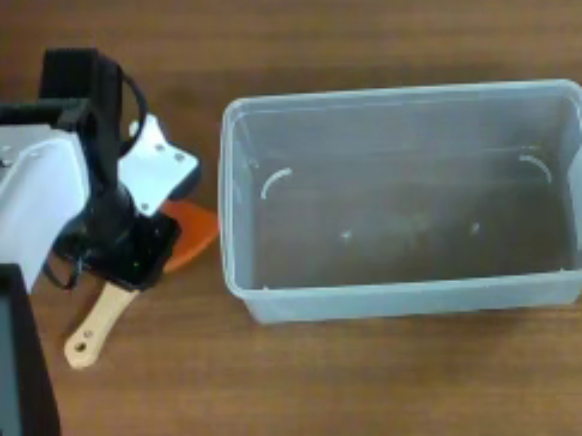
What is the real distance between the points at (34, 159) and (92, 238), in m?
0.175
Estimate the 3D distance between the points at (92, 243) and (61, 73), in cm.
12.8
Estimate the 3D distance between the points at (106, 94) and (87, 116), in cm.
10.2
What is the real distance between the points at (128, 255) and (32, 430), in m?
0.353
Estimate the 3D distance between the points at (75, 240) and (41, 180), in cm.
19.7
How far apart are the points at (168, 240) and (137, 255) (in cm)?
2.7
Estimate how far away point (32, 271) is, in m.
0.608
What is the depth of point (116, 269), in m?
0.868
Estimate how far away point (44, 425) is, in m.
0.552
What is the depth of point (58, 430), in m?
0.575
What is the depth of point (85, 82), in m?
0.784
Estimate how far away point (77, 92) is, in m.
0.782
